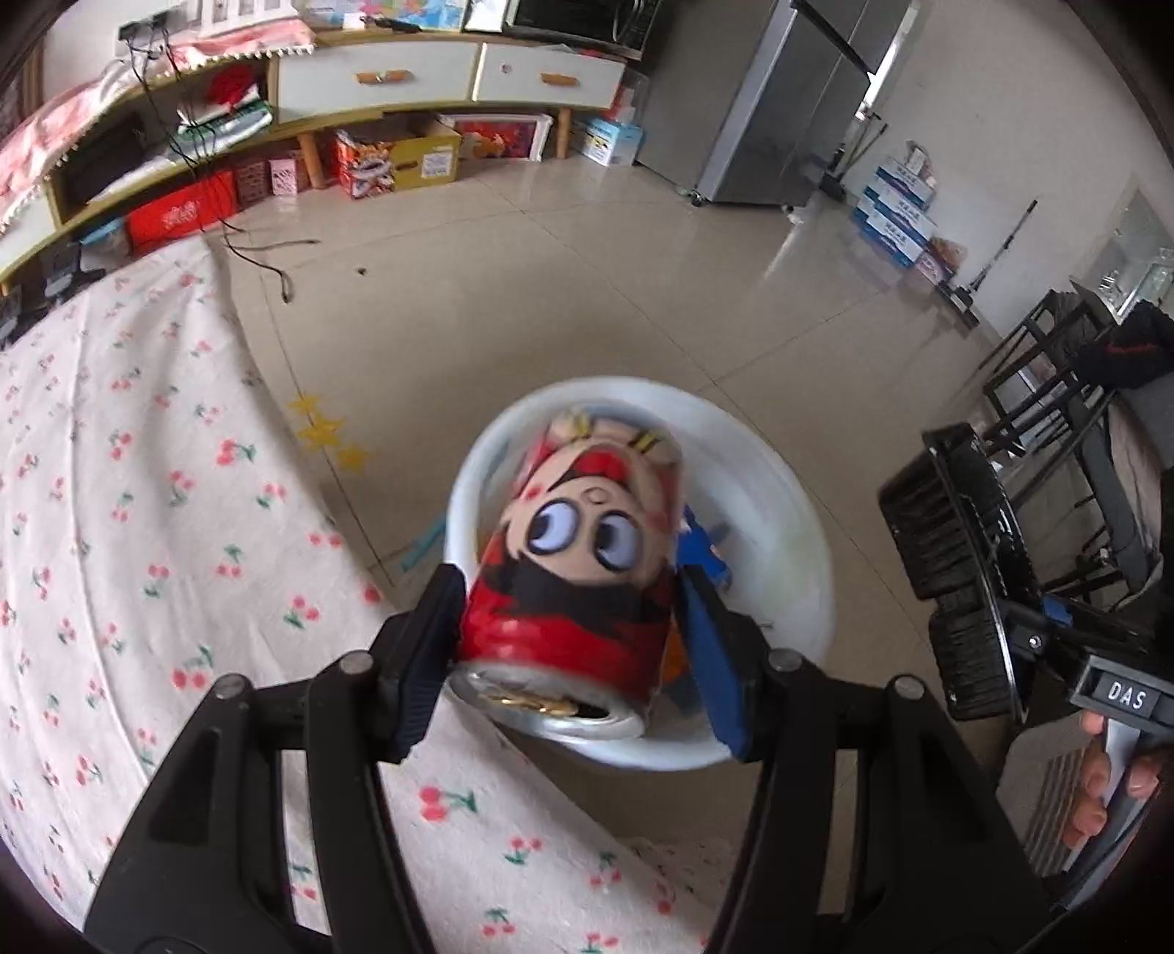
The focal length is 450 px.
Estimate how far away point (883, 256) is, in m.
1.89
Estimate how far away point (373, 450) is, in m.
0.52
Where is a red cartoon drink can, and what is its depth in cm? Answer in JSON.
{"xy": [564, 627], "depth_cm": 8.4}
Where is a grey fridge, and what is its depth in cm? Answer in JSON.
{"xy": [756, 94], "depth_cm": 88.8}
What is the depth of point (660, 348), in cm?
76.7
